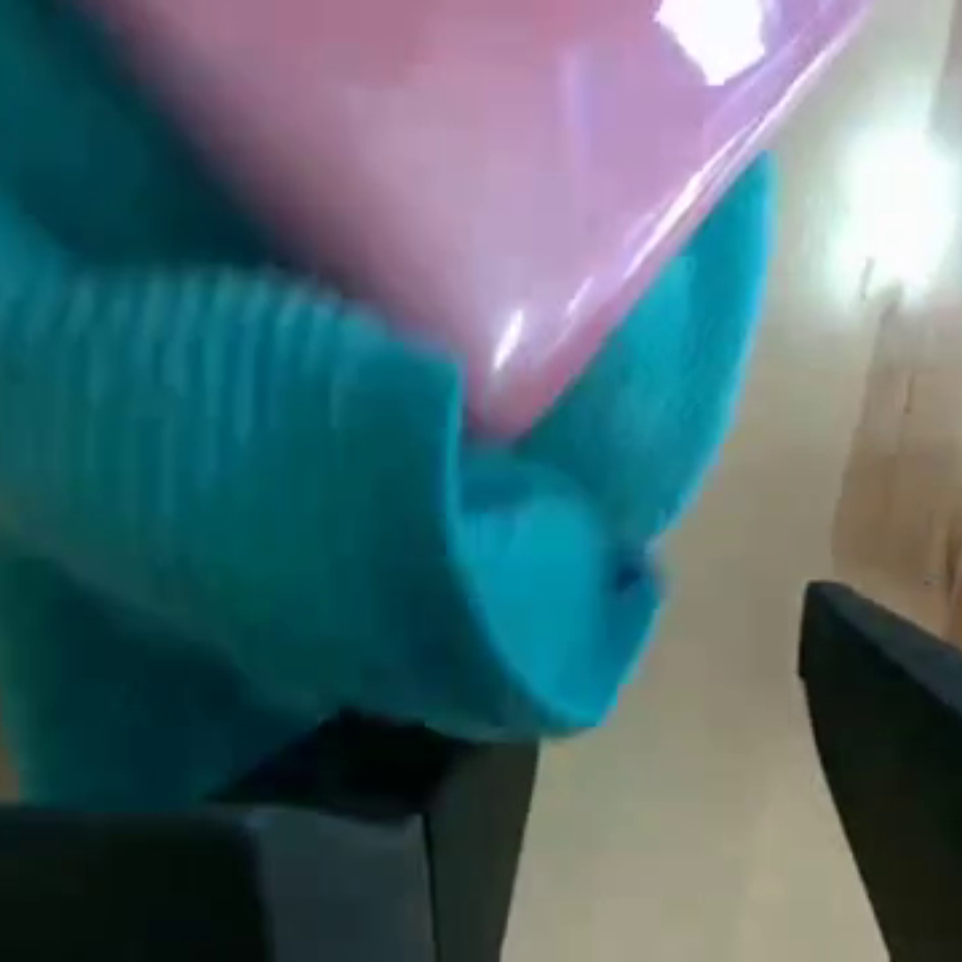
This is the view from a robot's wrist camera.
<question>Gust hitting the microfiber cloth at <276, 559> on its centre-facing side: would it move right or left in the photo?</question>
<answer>left</answer>
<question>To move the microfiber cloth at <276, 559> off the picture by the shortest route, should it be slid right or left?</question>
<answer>left</answer>
